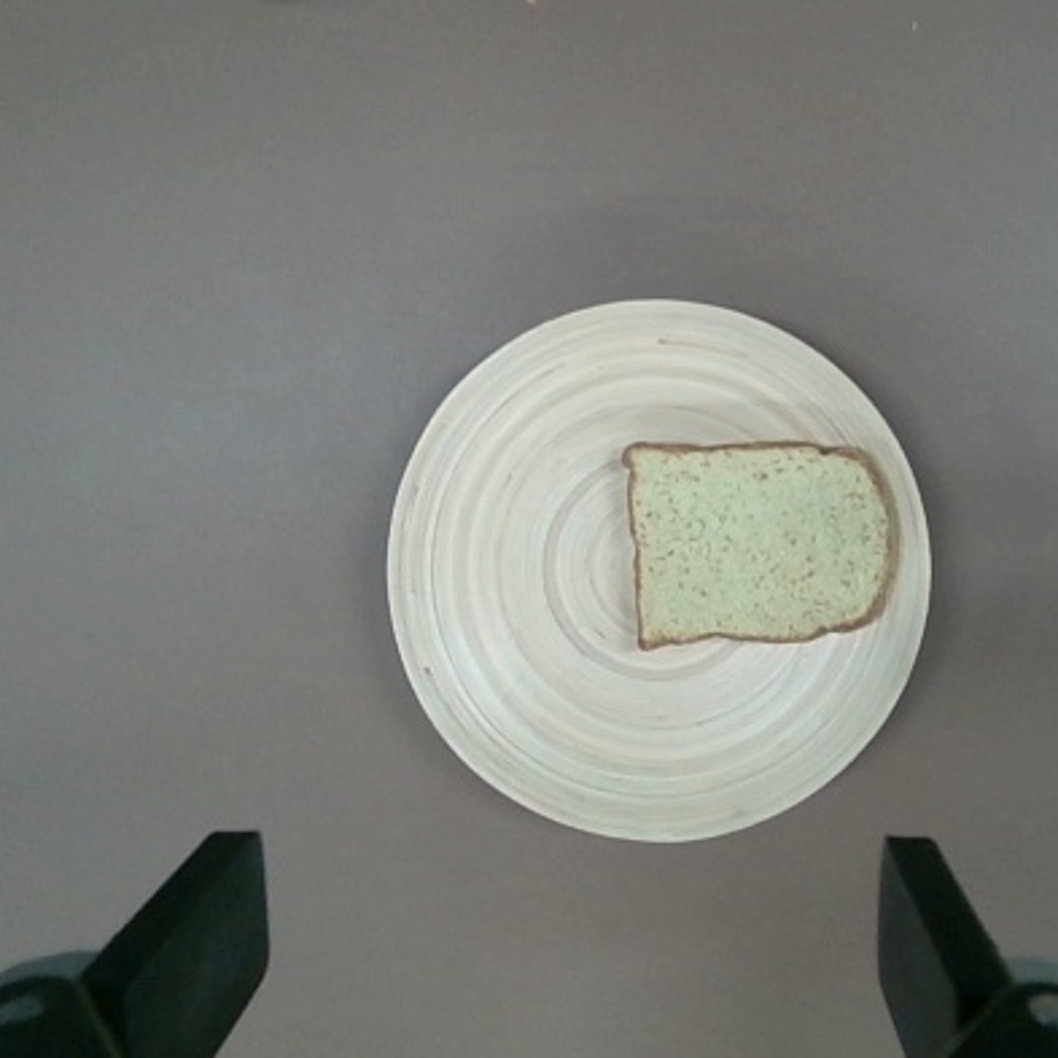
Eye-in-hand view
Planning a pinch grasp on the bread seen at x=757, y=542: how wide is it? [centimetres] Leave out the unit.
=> 14.1
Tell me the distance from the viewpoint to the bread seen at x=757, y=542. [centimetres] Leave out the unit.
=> 58.0
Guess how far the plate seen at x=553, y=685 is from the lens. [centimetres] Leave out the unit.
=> 61.5
